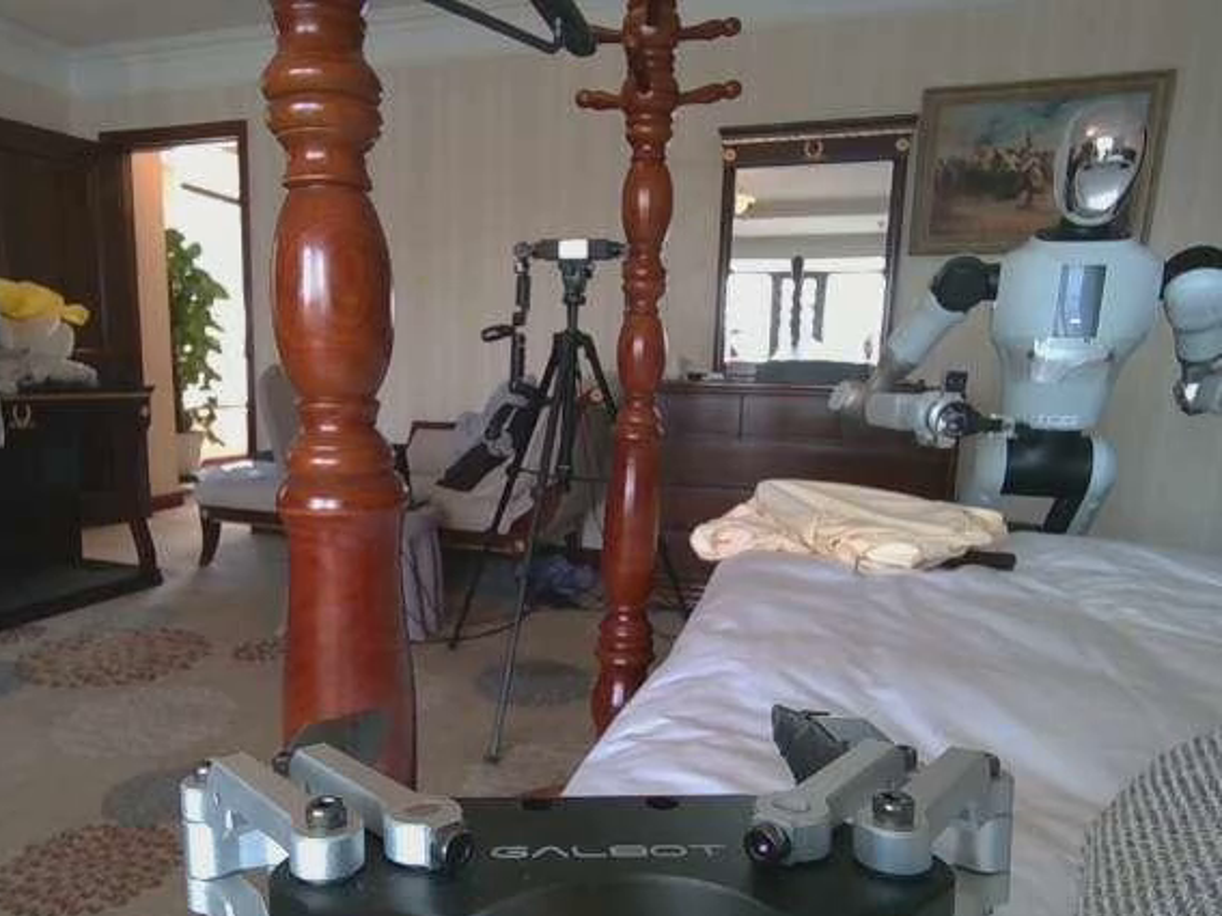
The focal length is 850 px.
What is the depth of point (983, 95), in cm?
314.2
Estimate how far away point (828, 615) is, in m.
1.010
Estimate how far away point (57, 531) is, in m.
3.377
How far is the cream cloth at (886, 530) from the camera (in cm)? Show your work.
Physical span ~ 45.8 cm
Edges: (722, 517), (1002, 540)
Span in the image = sqrt((1002 - 722)**2 + (540 - 517)**2) = 281 px
Depth = focal length * physical span / span in the image = 850 * 45.8 / 281 = 138.5 cm
